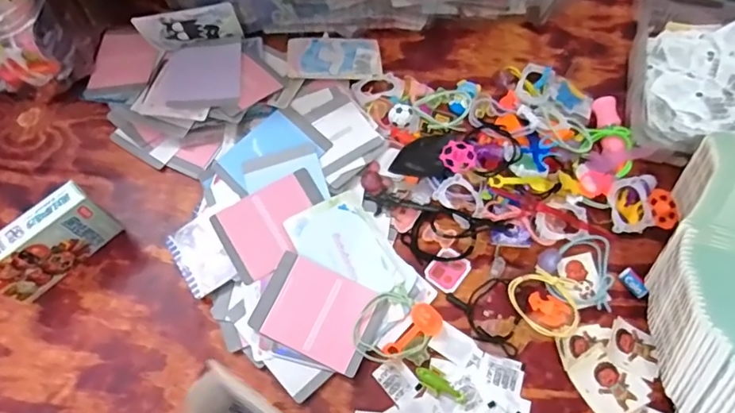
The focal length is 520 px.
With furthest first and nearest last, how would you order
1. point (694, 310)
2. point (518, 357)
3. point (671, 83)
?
1. point (671, 83)
2. point (518, 357)
3. point (694, 310)

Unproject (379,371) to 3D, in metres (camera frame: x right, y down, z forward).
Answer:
(0.009, 0.122, 0.386)

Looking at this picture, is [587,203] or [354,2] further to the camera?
[354,2]

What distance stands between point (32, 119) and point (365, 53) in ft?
1.049

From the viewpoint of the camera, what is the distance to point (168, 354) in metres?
0.397

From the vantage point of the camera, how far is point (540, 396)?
14.79 inches

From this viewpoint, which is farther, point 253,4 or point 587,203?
point 253,4

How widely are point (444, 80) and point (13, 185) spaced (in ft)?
1.314

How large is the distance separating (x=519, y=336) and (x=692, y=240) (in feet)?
0.442

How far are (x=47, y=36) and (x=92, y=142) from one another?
95mm

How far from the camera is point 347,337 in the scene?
1.258ft

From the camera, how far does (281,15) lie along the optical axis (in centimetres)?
49.3

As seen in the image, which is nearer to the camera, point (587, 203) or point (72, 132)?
point (587, 203)

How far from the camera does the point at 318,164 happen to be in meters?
0.435

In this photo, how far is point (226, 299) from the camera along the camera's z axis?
40.6 centimetres

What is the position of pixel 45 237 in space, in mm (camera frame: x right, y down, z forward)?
(-234, 23, 379)

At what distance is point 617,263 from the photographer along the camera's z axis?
41.9 centimetres

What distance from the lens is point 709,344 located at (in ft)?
1.126

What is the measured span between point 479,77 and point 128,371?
0.389 m

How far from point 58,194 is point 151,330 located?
12.3 cm

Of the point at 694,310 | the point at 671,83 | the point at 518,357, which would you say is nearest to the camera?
the point at 694,310

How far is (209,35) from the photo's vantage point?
495 millimetres

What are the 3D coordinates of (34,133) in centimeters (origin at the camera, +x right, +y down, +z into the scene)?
(-30.9, -6.7, 48.4)
